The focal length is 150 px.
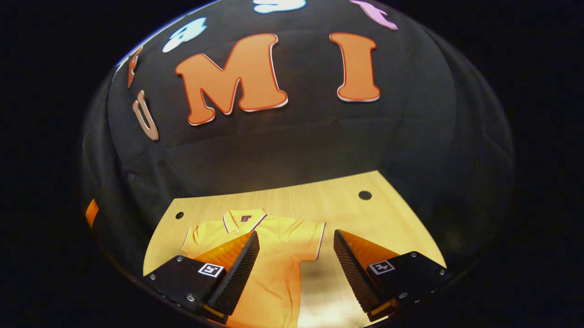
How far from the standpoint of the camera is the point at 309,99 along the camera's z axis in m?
0.415

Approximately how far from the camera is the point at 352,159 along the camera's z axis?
57.4 centimetres

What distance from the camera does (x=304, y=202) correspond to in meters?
0.544

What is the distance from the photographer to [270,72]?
35.1cm

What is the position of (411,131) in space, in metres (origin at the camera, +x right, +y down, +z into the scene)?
(0.523, -0.165, 0.480)

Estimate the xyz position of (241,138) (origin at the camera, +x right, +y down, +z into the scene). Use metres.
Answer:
(-0.173, -0.101, 0.485)

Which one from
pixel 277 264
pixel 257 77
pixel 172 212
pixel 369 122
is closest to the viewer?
pixel 277 264

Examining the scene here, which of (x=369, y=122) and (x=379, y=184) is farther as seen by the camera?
(x=379, y=184)

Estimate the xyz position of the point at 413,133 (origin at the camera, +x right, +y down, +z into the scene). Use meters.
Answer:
(0.544, -0.160, 0.484)

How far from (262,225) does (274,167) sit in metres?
0.253

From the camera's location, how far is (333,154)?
0.554 m

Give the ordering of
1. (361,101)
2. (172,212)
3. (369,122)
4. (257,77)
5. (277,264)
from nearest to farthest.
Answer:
1. (277,264)
2. (257,77)
3. (361,101)
4. (369,122)
5. (172,212)

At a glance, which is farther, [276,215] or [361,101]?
[276,215]

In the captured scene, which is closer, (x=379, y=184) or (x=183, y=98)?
(x=183, y=98)

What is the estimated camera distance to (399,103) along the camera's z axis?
0.409m

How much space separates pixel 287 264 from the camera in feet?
1.009

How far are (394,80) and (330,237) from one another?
64.1 centimetres

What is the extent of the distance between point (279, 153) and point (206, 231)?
0.445m

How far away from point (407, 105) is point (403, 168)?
0.376m

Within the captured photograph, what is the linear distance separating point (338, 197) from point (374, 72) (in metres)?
0.536

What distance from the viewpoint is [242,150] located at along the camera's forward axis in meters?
0.518

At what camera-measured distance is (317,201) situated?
1.752ft

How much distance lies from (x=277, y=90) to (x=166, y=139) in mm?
502
